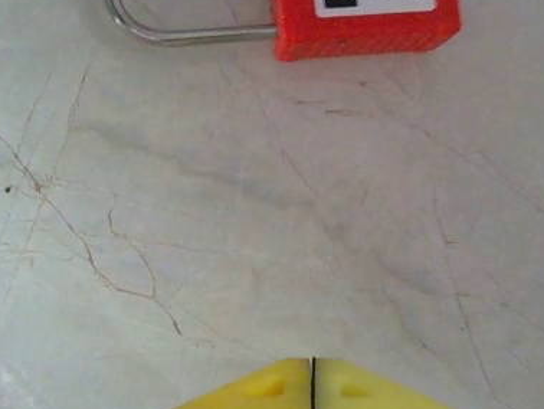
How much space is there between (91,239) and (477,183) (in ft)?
0.345

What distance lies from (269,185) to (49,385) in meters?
0.075

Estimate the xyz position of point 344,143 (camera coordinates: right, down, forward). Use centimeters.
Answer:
(2.0, -1.7, 15.3)

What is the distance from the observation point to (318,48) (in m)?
0.140

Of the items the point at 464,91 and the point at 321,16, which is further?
the point at 464,91

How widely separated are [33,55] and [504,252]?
0.450ft

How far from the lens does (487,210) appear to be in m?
0.156

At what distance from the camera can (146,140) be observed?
14.8 cm

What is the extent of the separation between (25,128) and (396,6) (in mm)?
98

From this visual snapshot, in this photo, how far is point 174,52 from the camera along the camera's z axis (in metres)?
0.149

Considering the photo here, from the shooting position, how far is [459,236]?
15.6 cm

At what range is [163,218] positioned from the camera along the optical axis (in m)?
0.149

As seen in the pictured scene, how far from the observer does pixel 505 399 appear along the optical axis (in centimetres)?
15.7

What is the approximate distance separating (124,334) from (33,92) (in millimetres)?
66

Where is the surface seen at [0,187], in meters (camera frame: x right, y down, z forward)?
(-0.068, -0.004, 0.145)

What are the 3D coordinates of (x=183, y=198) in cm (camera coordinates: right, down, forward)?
(-2.3, -0.2, 14.9)

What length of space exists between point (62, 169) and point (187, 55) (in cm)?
4.4

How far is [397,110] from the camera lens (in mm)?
154

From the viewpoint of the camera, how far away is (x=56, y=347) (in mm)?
146
